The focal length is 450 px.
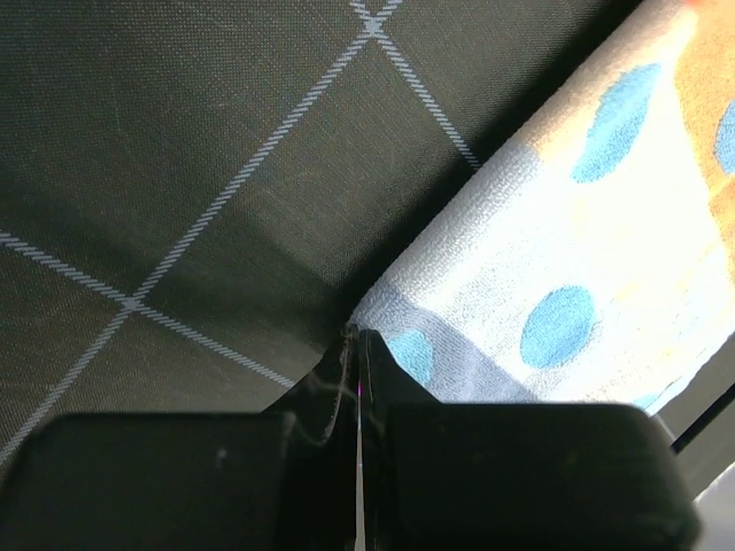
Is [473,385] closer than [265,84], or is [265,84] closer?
[265,84]

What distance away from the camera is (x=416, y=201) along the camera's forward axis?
0.507ft

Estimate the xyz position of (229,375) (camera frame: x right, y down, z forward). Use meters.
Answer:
(-0.049, 0.034, 0.157)

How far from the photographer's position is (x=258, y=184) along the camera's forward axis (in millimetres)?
130

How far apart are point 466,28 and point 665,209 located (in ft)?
0.418

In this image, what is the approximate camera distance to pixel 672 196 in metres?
0.194

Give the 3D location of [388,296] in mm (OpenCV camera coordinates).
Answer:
(7, 6, 153)

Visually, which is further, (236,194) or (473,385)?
(473,385)

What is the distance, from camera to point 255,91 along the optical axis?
118 mm

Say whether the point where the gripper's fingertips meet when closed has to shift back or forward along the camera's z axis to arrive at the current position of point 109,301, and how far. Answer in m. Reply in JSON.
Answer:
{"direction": "back", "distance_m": 0.022}

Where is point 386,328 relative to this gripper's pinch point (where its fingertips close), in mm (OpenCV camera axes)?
(9, -1, 6)

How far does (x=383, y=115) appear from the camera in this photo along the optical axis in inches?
5.32

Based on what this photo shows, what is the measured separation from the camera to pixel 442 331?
0.171 meters

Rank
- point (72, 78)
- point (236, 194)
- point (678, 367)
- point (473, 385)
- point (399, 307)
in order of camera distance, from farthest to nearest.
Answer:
point (678, 367) → point (473, 385) → point (399, 307) → point (236, 194) → point (72, 78)

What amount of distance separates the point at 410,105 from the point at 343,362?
0.267ft

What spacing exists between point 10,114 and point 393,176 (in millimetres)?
100

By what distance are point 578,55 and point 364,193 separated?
89 millimetres

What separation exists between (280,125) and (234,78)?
0.017 metres

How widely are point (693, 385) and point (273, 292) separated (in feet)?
1.097

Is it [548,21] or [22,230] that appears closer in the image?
[22,230]

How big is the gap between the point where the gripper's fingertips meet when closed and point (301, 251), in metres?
0.033

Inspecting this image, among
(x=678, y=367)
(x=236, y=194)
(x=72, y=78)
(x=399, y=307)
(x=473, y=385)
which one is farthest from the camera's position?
(x=678, y=367)

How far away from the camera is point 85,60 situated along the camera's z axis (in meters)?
0.101

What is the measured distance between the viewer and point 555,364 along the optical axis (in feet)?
0.708

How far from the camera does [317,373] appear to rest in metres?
0.098

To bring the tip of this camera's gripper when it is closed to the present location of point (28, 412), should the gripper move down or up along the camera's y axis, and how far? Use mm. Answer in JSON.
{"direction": "down", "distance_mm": 22}

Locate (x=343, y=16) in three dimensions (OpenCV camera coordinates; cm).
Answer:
(-0.7, -6.9, 11.8)
